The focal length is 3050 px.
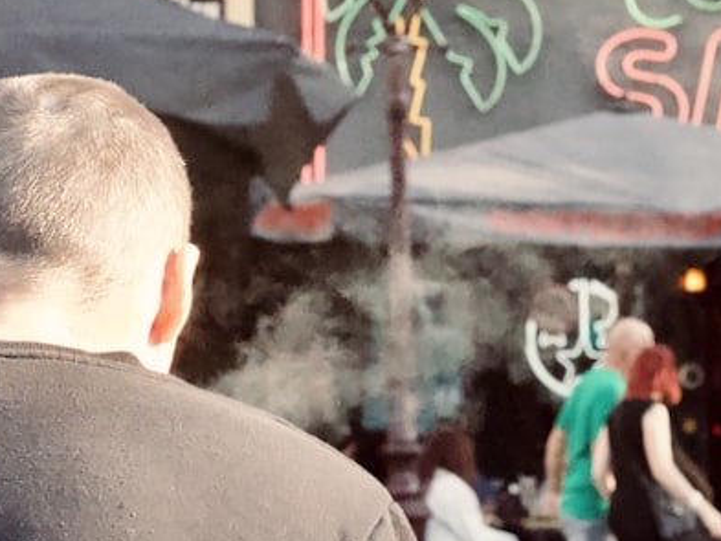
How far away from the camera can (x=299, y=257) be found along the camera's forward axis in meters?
17.3

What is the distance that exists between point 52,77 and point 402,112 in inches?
373

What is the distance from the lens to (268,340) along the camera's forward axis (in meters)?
17.3

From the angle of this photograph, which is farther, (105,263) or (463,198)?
(463,198)

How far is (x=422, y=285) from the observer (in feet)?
55.8

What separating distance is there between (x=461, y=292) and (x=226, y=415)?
577 inches

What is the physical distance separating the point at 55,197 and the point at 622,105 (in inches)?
608

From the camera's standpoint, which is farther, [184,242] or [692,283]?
[692,283]

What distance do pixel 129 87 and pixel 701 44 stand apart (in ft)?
33.5

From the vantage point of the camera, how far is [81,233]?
2374mm

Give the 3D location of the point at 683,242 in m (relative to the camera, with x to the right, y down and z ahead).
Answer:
(1.52, -0.13, 14.31)

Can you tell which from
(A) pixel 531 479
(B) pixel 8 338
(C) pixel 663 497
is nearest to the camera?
(B) pixel 8 338

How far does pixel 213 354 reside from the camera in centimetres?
1731

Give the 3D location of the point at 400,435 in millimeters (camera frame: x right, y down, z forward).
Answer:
(159, 650, 12017)

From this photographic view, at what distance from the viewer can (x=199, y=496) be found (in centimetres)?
230

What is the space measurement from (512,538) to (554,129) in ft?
10.1

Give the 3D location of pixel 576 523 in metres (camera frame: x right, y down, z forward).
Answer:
(0.91, 1.07, 12.88)

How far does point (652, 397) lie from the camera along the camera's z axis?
41.2 ft

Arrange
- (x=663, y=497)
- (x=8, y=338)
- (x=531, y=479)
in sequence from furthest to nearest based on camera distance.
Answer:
(x=531, y=479), (x=663, y=497), (x=8, y=338)

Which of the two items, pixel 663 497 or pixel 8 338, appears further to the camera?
pixel 663 497

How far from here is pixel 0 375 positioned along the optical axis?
2319 millimetres

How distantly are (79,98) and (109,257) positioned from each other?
145 millimetres

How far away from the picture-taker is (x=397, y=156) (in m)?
12.0
